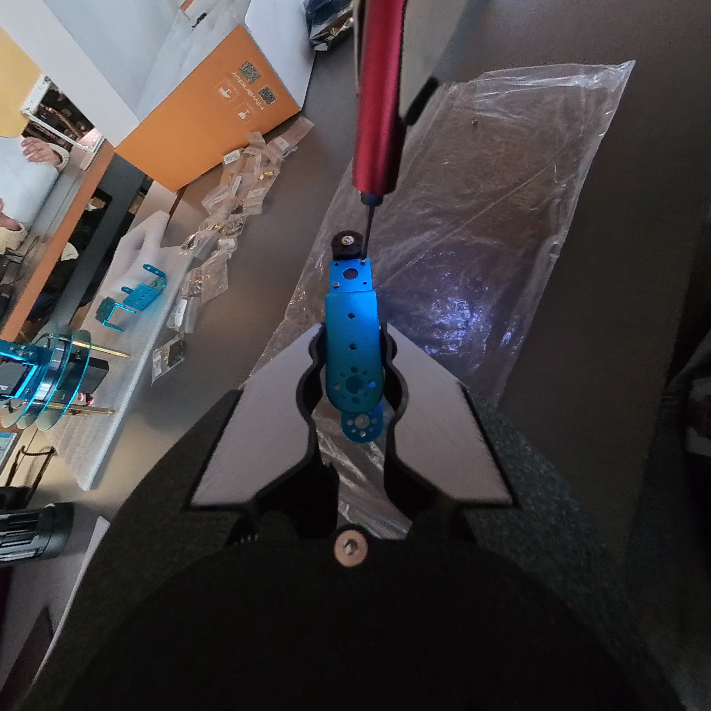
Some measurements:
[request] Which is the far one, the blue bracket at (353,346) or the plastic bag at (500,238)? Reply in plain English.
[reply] Given the blue bracket at (353,346) and the plastic bag at (500,238), the farther one from the lens is the plastic bag.
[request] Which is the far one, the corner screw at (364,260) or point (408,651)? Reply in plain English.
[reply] Given the corner screw at (364,260) and point (408,651), the farther one from the lens is the corner screw at (364,260).
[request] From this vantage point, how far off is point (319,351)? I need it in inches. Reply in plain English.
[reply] In this image, the depth of point (319,351) is roughly 4.7 inches.
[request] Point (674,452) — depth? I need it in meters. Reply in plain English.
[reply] Point (674,452) has a depth from the camera of 0.194 meters.
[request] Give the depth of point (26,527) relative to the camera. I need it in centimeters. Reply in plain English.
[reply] Along the camera's viewing axis, point (26,527) is 30.5 centimeters out.
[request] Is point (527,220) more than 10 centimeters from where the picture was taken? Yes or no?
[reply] Yes
